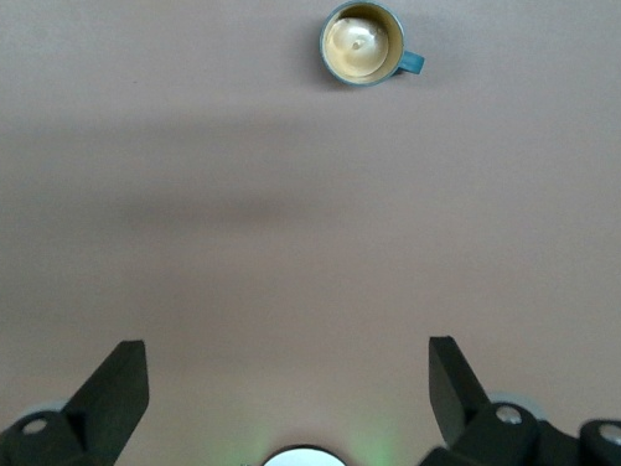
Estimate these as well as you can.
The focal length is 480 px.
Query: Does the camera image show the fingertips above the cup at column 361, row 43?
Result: no
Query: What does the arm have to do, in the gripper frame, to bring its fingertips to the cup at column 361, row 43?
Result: right: 6.0 cm, up: 15.9 cm and forward: 41.0 cm
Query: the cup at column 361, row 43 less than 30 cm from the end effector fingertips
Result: no
